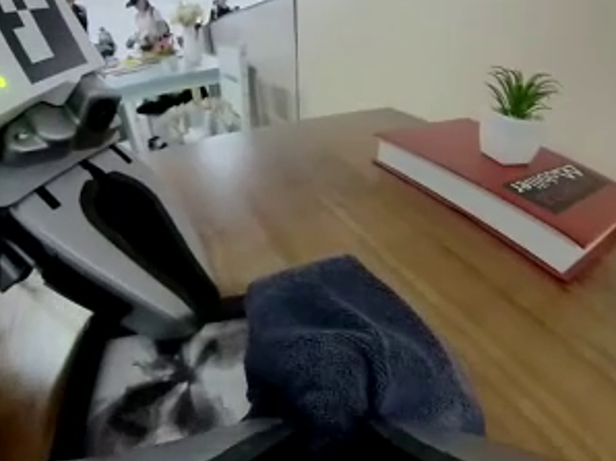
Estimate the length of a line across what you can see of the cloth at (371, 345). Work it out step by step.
True span ≈ 7.9 cm
Edge pixels: (249, 345), (443, 345)
Span in pixels = 443 - 249 = 194 px
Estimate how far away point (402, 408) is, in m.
0.107
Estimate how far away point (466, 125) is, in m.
0.371
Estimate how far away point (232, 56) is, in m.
0.900
